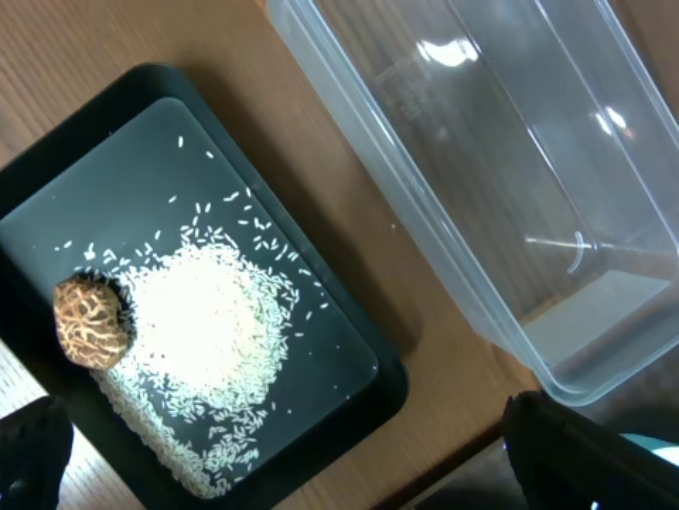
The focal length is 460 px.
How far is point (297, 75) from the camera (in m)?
0.32
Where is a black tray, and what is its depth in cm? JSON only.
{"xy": [36, 207], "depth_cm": 31.2}
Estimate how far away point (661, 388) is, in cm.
35.2
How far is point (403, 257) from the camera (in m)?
0.33
